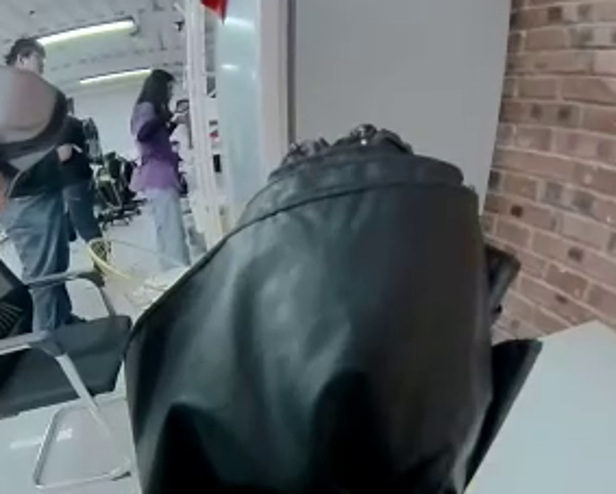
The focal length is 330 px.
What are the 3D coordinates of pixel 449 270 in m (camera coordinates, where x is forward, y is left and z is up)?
(0.081, -0.036, -0.005)

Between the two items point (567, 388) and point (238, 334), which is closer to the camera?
point (238, 334)

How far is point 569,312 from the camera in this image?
0.583 metres

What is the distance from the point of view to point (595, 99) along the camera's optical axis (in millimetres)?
518

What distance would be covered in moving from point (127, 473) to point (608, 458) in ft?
4.470

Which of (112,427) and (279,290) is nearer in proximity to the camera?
(279,290)

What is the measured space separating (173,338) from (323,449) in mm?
55

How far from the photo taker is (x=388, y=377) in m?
0.070

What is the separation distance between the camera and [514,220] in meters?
0.729

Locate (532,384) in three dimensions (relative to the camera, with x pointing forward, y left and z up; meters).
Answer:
(0.367, -0.313, -0.176)

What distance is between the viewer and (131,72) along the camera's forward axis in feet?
15.044

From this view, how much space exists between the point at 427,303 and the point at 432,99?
65.7 centimetres

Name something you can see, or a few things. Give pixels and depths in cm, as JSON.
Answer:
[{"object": "umbrella", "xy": [314, 349], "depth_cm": 7.4}]

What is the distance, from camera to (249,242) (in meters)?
0.091

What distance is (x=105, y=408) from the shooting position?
1283mm

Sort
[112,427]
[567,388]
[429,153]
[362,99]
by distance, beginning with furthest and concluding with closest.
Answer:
[112,427]
[429,153]
[362,99]
[567,388]

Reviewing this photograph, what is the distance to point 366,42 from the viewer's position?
54.7 centimetres
